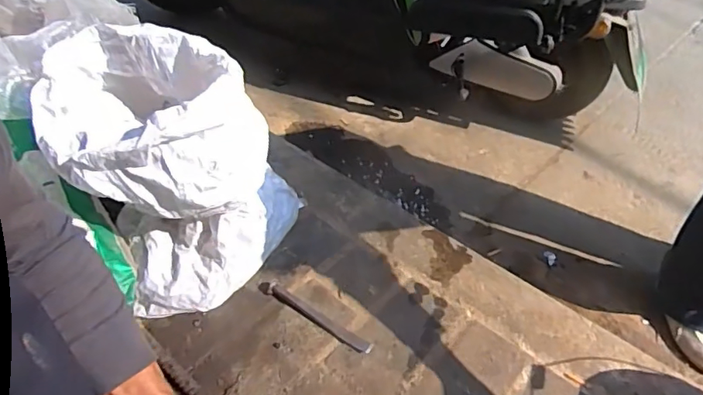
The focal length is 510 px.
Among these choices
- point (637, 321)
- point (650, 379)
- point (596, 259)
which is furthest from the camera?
point (596, 259)

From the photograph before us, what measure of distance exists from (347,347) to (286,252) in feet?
0.754

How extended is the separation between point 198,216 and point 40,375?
384mm

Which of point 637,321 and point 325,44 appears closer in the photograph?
point 637,321

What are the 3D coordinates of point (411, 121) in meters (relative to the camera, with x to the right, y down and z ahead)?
(0.196, -0.247, 1.676)

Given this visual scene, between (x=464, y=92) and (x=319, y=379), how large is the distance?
3.466 ft

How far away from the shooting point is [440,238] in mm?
1037

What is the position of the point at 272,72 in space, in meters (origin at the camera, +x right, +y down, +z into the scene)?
(-0.299, -0.471, 1.931)

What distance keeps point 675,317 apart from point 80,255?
45.99 inches

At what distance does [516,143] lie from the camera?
1.634 meters

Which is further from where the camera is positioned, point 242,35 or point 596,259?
point 242,35

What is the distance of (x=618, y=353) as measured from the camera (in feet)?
2.858

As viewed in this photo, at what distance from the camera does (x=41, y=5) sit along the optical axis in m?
1.062

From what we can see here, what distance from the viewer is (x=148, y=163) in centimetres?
67.6

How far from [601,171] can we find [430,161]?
0.525 metres

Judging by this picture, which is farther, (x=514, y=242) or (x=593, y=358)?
(x=514, y=242)

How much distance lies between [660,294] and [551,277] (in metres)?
0.225

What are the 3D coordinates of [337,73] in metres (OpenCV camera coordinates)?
(-0.047, -0.429, 1.781)

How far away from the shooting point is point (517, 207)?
1.386 meters

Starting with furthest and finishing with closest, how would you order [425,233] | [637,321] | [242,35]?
[242,35] > [637,321] > [425,233]

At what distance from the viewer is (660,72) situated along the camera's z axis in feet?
6.834

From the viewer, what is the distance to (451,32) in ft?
4.700

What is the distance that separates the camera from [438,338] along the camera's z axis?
2.794 ft
